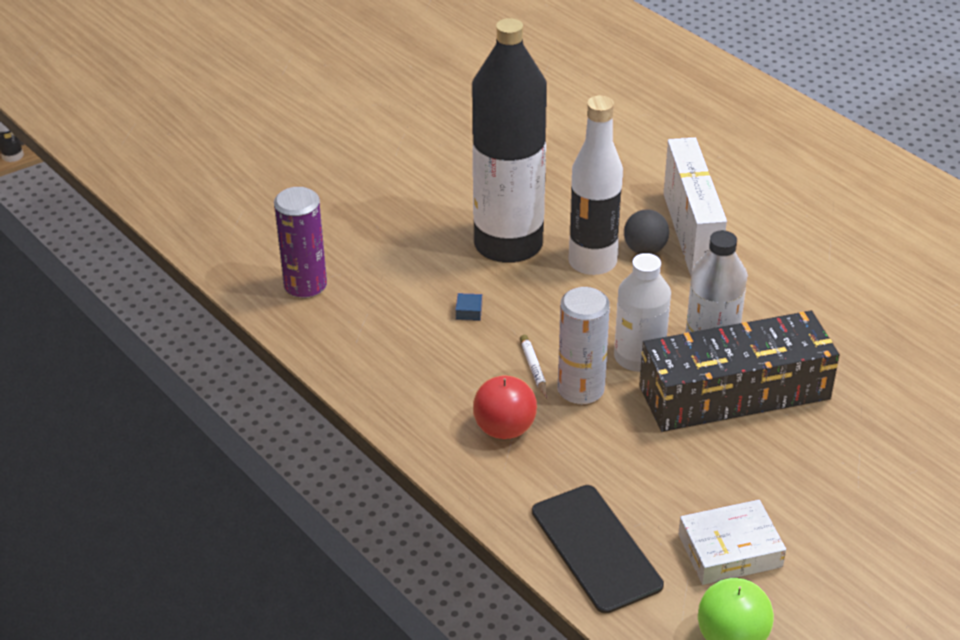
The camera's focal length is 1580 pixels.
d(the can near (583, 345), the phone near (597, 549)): 0.23 meters
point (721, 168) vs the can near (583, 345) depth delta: 0.40 meters
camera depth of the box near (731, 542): 1.58 meters
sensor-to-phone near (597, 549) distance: 1.60 meters
